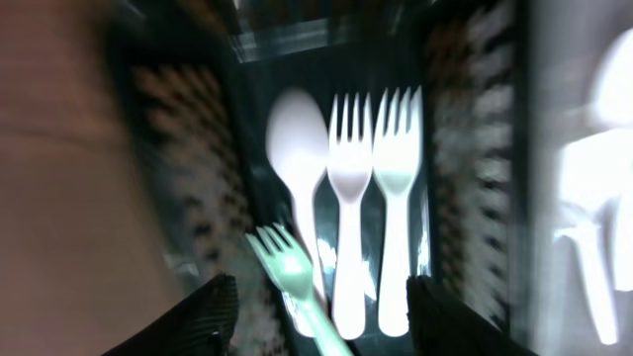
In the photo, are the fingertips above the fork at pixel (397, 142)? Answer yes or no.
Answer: No.
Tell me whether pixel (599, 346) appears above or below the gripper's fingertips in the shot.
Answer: In the shot, pixel (599, 346) is below the gripper's fingertips.
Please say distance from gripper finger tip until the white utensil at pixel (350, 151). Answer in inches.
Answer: That's about 4.3 in.
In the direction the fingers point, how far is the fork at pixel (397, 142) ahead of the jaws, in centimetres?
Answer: 10.8 cm more.
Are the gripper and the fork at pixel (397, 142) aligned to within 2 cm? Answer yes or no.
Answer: no
